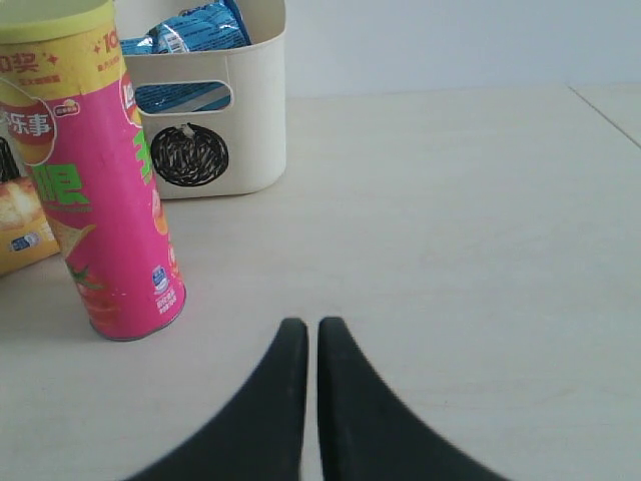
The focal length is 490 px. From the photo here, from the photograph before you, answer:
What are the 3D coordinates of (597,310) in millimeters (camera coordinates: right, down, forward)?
(191, 62, 341)

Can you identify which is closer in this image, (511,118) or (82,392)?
(82,392)

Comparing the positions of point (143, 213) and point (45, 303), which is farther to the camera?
point (45, 303)

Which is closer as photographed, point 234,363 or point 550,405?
point 550,405

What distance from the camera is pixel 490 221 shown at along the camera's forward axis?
0.425m

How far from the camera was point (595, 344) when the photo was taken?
31.9cm

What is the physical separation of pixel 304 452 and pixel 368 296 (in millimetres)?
123

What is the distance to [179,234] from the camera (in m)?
0.429

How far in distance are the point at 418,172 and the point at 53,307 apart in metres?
0.339

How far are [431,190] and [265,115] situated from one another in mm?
169

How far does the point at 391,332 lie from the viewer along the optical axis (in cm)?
33.2

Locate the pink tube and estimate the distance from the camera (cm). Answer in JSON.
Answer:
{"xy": [94, 176], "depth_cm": 26.1}

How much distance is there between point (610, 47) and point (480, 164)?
28.5 cm

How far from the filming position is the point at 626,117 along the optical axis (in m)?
0.572

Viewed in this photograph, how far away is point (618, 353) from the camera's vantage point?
31.3 centimetres

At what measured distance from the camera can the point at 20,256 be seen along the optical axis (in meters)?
0.381

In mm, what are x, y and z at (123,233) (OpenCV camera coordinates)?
(-112, 8, 285)

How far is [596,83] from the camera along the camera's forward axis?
652 mm
